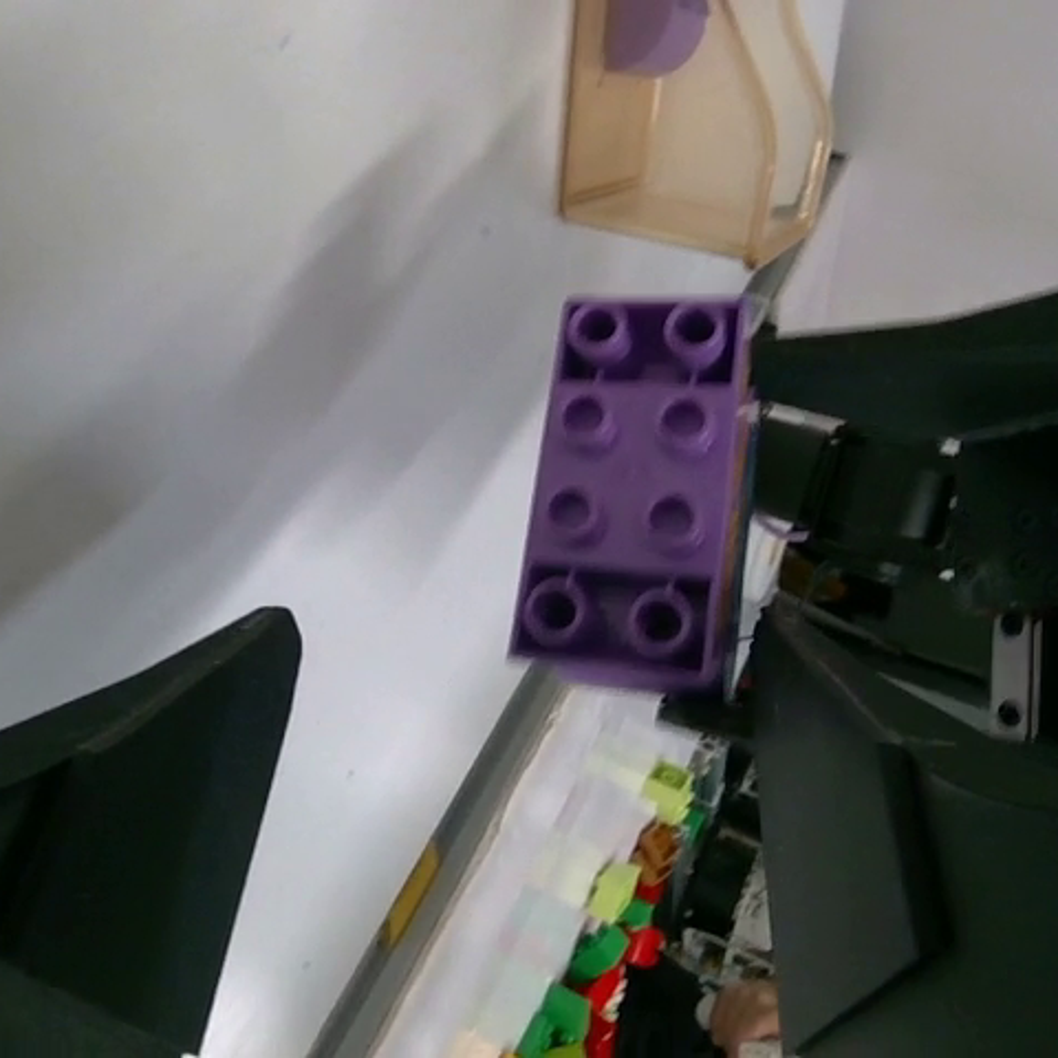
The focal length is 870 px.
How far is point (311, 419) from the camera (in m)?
0.19
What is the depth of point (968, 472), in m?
0.20
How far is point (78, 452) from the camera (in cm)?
14.1
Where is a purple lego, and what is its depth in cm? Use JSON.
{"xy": [627, 600], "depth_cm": 13.5}
